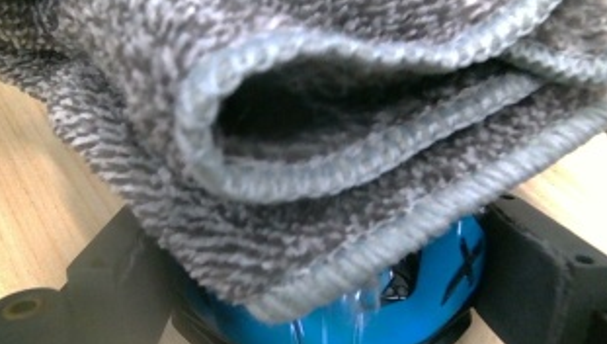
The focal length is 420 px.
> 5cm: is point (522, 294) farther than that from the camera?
yes
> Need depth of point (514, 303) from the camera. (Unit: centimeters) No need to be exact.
7cm
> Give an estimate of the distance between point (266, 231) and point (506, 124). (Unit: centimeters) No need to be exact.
4cm
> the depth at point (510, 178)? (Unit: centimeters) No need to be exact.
7cm
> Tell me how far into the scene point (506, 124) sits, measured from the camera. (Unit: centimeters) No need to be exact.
7cm
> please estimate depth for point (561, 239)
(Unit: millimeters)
69mm
